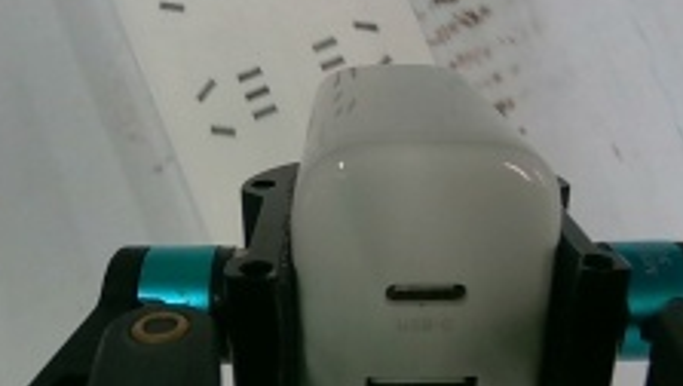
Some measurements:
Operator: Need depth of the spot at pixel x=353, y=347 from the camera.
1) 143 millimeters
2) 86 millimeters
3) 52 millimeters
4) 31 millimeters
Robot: 2
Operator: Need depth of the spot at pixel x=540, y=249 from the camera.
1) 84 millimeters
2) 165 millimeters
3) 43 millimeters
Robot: 1
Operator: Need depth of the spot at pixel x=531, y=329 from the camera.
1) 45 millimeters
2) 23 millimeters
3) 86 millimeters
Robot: 3
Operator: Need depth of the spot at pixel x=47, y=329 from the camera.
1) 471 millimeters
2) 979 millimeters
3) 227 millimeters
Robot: 3
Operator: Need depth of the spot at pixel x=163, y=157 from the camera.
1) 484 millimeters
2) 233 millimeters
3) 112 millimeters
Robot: 2
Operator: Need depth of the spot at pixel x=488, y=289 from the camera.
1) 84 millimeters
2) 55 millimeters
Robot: 1
